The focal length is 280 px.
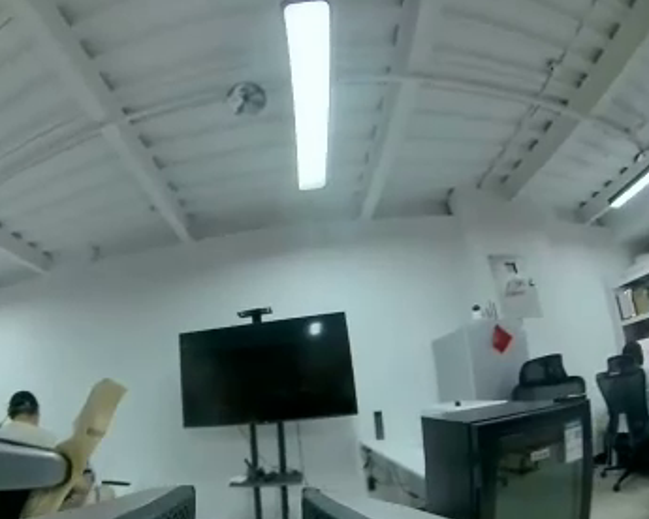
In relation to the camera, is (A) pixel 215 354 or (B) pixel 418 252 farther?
(B) pixel 418 252

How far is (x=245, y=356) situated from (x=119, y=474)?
2358mm

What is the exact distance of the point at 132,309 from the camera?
10.766ft

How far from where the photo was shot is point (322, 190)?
3.962m

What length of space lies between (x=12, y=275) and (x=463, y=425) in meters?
6.525

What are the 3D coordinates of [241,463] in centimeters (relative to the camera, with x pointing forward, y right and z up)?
(250.3, -84.1, -225.2)

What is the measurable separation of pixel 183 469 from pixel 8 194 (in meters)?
4.191

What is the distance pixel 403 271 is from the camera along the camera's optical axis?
3996 mm

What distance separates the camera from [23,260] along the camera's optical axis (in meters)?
2.955

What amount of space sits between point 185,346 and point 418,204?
387.0 centimetres

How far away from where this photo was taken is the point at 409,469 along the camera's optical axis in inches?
60.80

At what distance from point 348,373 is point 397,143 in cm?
235.7

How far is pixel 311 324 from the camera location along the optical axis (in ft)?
9.066

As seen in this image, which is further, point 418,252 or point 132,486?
point 418,252

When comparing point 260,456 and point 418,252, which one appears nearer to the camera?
point 260,456

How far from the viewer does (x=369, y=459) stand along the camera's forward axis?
2729 mm

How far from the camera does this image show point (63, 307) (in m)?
3.177

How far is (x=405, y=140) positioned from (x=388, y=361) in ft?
8.373

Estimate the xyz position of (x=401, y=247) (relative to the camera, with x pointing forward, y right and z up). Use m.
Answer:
(4.183, 1.057, 0.188)

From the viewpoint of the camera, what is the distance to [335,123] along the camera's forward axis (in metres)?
3.105

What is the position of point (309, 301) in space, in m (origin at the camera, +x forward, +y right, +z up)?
(3.615, -0.180, -0.520)
